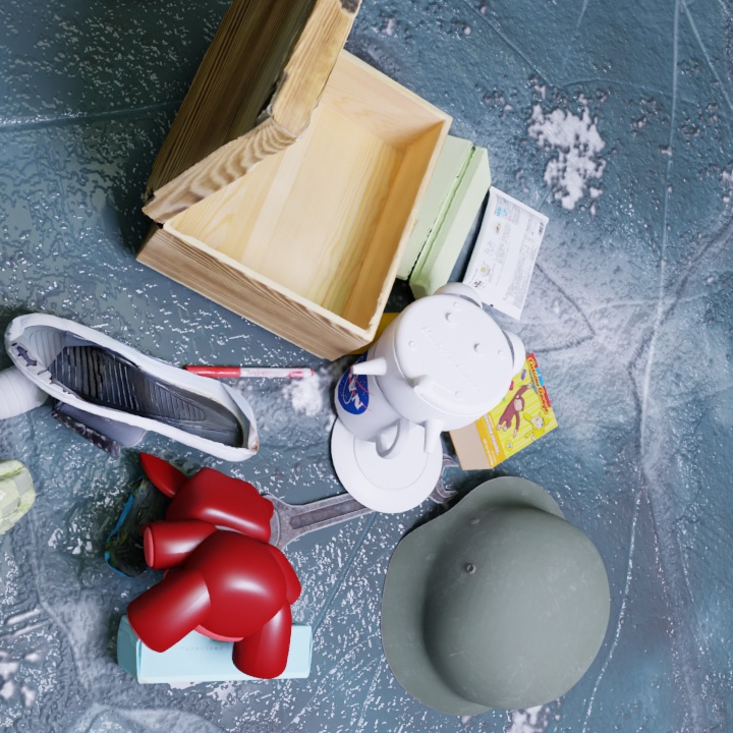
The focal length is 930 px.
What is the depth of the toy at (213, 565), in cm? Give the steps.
Opposite edges: (238, 478), (240, 671)
Actual size ≈ 17.4 cm
Apparent size = √((240 − 238)² + (671 − 478)²) = 193 px
Distance = focal length × actual size / apparent size = 930 × 17.4 / 193 = 83.8 cm
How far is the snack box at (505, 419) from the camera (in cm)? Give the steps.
Opposite edges: (544, 385), (461, 469)
Actual size ≈ 13.0 cm
Apparent size = √((544 − 461)² + (469 − 385)²) = 118 px
Distance = focal length × actual size / apparent size = 930 × 13.0 / 118 = 102.5 cm
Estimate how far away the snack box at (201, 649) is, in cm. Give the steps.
Opposite edges: (116, 649), (311, 657)
Actual size ≈ 18.5 cm
Apparent size = √((311 − 116)² + (657 − 649)²) = 195 px
Distance = focal length × actual size / apparent size = 930 × 18.5 / 195 = 88.2 cm
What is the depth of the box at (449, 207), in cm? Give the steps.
Opposite edges: (474, 144), (415, 297)
Actual size ≈ 18.4 cm
Apparent size = √((474 − 415)² + (297 − 144)²) = 164 px
Distance = focal length × actual size / apparent size = 930 × 18.4 / 164 = 104.3 cm
